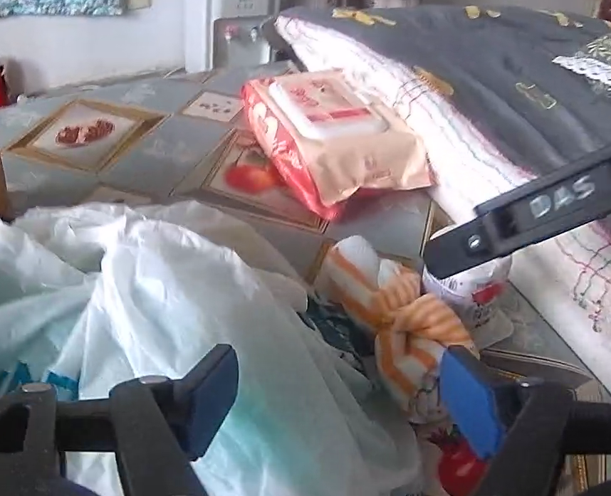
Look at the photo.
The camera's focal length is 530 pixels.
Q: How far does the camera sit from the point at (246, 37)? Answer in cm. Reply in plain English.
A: 163.9 centimetres, roughly.
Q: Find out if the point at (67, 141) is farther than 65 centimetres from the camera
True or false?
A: False.
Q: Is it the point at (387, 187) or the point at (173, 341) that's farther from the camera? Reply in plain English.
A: The point at (387, 187) is the farther one.
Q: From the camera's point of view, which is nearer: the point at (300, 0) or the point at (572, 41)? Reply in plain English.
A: Going with the point at (572, 41).
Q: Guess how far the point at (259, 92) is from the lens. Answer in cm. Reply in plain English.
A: Its depth is about 48.9 centimetres.
